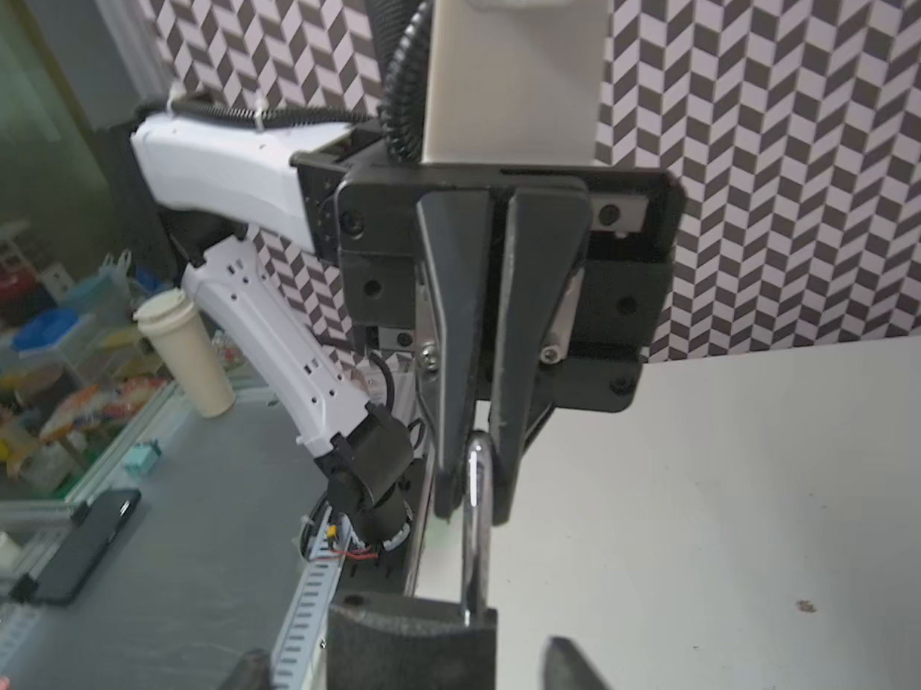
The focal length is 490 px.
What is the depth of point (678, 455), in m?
0.535
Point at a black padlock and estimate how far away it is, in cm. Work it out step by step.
Position in the image: (410, 651)
Edge pixels: (329, 609), (496, 614)
Apparent size = sqrt((496 - 329)^2 + (614 - 609)^2) = 167 px
Real size ≈ 2.9 cm
Depth = focal length * real size / apparent size = 490 * 2.9 / 167 = 8.5 cm
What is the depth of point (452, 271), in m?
0.122
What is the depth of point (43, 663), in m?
0.549
